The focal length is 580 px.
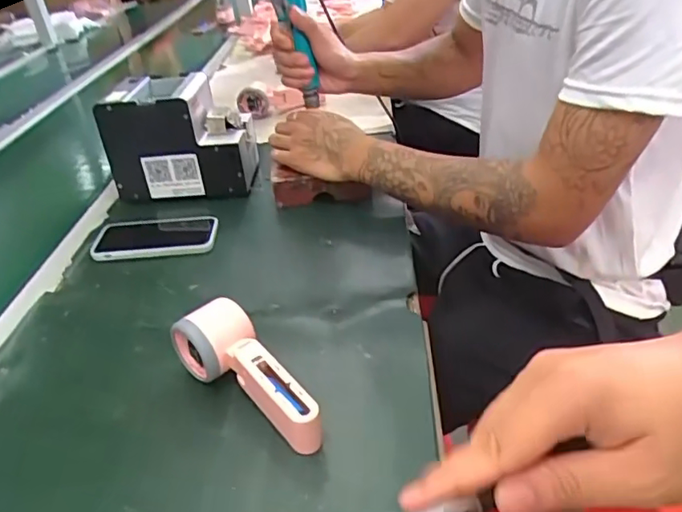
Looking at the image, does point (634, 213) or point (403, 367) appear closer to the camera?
point (403, 367)

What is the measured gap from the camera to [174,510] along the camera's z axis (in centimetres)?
40.2

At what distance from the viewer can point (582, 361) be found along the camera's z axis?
0.856 ft

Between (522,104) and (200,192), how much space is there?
1.427 feet

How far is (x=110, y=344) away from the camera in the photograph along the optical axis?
55.0cm

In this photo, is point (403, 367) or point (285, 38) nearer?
point (403, 367)

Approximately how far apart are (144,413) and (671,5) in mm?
554

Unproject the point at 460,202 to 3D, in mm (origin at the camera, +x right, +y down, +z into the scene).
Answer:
(128, -57, 616)

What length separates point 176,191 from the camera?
0.779 metres

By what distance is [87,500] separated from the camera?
41.1 centimetres

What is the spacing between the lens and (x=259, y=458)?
42.9cm

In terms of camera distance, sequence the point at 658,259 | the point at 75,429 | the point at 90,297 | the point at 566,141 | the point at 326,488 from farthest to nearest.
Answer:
1. the point at 658,259
2. the point at 90,297
3. the point at 566,141
4. the point at 75,429
5. the point at 326,488

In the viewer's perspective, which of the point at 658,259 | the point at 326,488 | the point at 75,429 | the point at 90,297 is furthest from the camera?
the point at 658,259

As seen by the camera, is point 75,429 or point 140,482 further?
point 75,429

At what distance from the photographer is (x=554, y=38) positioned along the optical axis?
584 mm

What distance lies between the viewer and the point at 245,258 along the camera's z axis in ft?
2.182

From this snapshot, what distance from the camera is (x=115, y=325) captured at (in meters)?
0.573

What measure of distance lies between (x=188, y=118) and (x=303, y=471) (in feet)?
1.581

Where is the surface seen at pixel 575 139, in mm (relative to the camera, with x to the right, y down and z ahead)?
(222, -110, 546)

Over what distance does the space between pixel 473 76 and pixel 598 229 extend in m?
0.407

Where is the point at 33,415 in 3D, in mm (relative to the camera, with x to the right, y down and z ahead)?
(-254, 132, 478)

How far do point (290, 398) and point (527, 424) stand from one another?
0.212 meters

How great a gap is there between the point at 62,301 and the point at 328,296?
286mm
